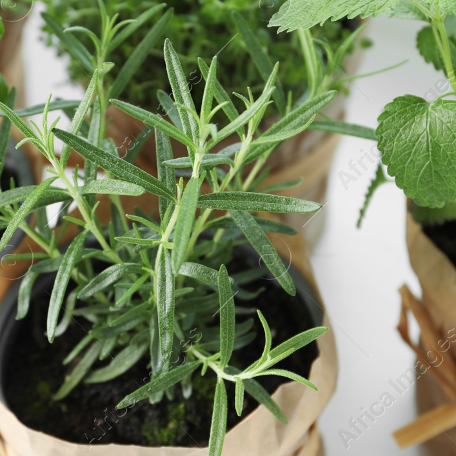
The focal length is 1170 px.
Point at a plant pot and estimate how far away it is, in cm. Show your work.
Location: (281, 163)
Opposite edges: (108, 134), (331, 163)
Size in the image = √((331 − 108)² + (163 − 134)²) = 225 px
True size ≈ 11.2 cm
Depth = focal length × true size ÷ size in the image = 1170 × 11.2 ÷ 225 = 58.2 cm
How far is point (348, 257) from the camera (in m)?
0.641
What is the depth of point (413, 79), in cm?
68.1
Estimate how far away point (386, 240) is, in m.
0.645
